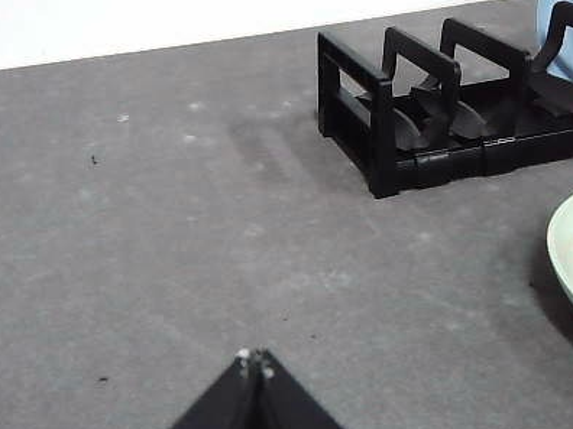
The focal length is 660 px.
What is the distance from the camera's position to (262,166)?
0.477 meters

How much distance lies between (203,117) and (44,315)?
0.880ft

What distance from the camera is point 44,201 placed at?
0.446 meters

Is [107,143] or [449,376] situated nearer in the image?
[449,376]

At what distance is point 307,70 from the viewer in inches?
25.70

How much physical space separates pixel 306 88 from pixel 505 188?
0.237 meters

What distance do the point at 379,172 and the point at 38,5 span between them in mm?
463

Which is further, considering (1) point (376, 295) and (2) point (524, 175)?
(2) point (524, 175)

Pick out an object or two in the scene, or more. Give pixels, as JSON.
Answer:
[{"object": "rack", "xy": [433, 116]}]

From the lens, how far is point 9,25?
69.4 centimetres

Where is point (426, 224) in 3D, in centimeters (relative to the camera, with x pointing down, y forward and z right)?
(0.6, 39.9, 8.4)

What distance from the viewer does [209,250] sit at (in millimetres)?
386

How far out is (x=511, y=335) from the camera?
312 mm

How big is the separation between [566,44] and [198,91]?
0.315 metres

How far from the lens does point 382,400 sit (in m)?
0.281

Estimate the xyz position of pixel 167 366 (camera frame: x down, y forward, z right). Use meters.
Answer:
(0.071, 0.303, -0.056)

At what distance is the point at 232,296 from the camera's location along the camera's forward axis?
1.136ft

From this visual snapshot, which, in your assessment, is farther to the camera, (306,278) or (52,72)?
(52,72)
